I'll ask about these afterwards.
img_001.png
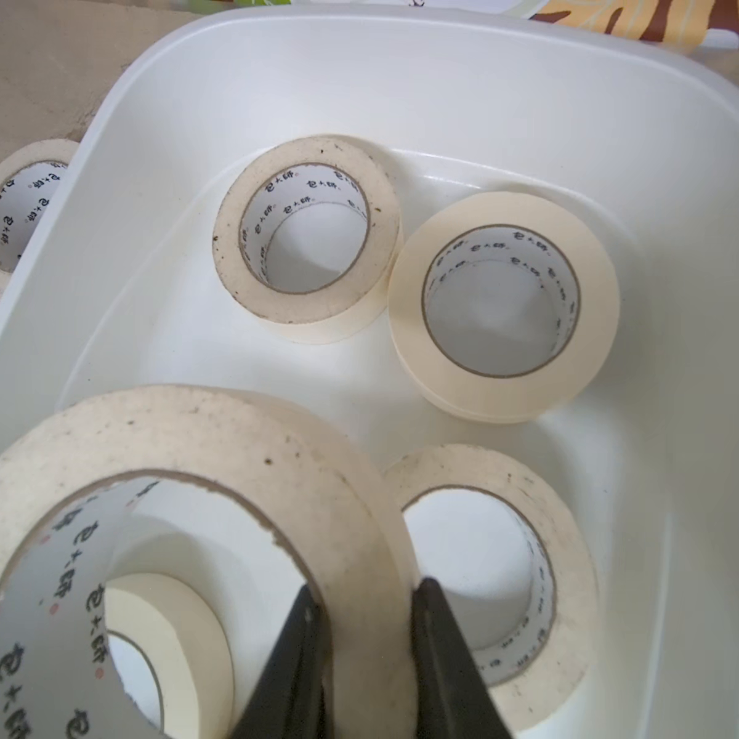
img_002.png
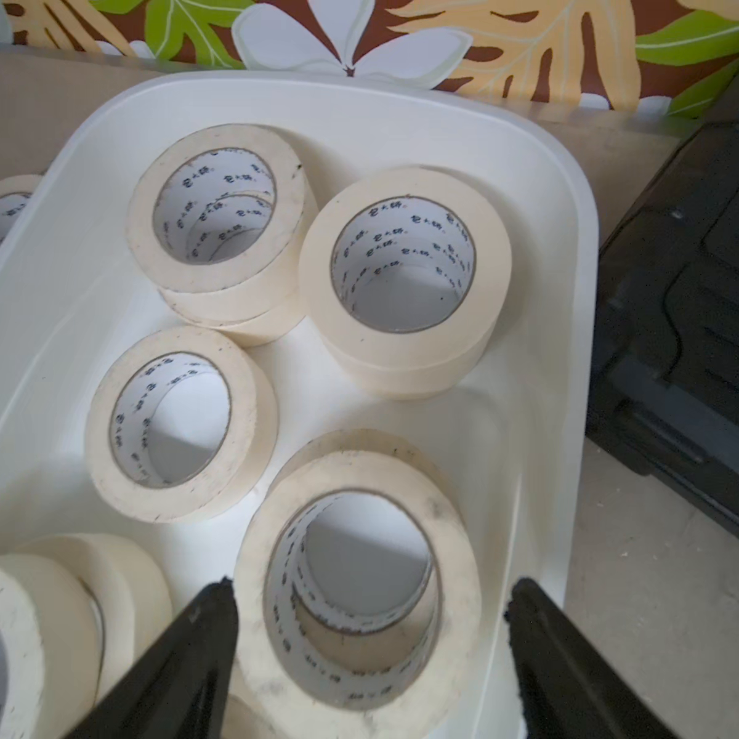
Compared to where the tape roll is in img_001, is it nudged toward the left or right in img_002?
left
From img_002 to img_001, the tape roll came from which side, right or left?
left
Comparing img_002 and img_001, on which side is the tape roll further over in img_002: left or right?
left
